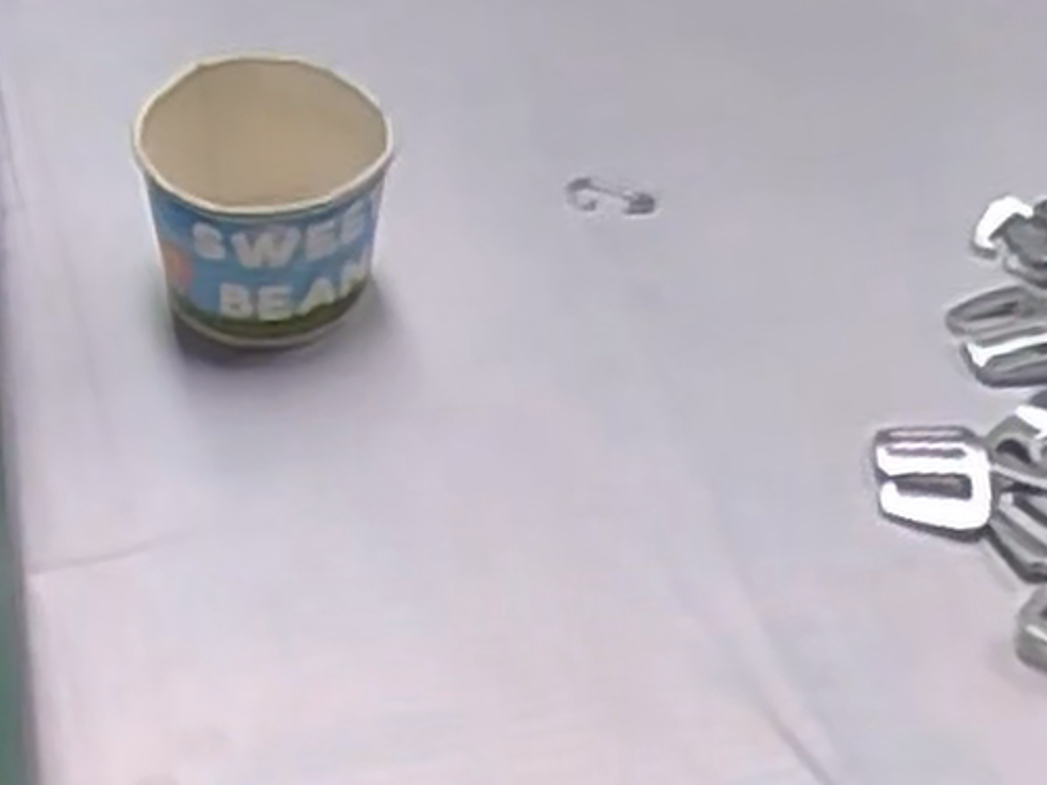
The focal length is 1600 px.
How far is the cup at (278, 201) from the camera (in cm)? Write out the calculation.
Endpoints: (263, 54), (263, 349)
True span ≈ 11.3 cm
Span in pixels = 349 − 54 = 295 px
Distance from the camera = focal length × true span ÷ span in pixels = 1600 × 11.3 ÷ 295 = 61.3 cm
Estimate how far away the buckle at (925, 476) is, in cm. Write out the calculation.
Endpoints: (874, 483), (993, 484)
True span ≈ 4.1 cm
Span in pixels = √((993 − 874)² + (484 − 483)²) = 119 px
Distance from the camera = focal length × true span ÷ span in pixels = 1600 × 4.1 ÷ 119 = 55.1 cm
